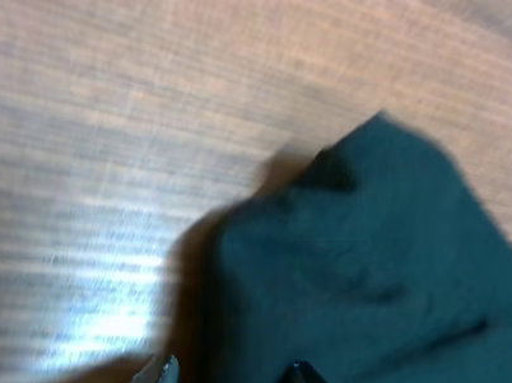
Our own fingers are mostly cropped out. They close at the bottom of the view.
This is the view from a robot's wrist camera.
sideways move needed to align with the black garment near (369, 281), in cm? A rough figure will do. It comes to 5 cm right.
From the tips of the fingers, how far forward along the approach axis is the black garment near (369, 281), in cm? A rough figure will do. Close to 4 cm.
